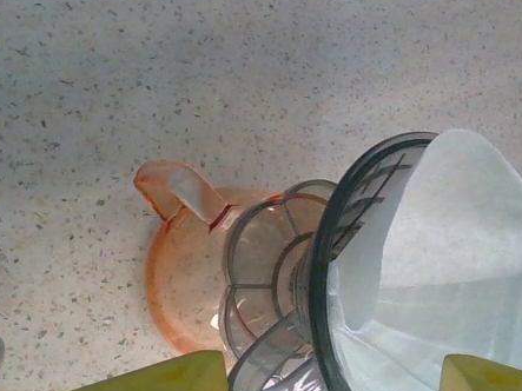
Of the two sideways gaps around the orange saucer located at (173,286), is the gap to the left border the larger one?
no
Suppose the orange saucer located at (173,286) and a cup placed at the exact middle of the image trade positions. Which way does the cup travel, left or right?
left
